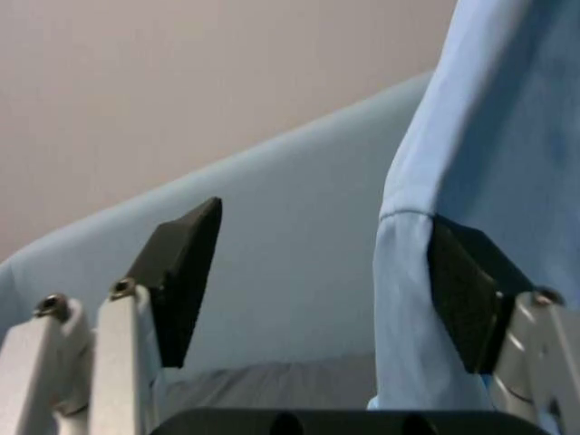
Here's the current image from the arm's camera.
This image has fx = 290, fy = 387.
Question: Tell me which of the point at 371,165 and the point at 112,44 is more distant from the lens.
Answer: The point at 112,44.

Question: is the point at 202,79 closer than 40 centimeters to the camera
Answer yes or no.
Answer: no

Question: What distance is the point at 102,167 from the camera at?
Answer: The point at 102,167 sits about 83.4 centimeters away.

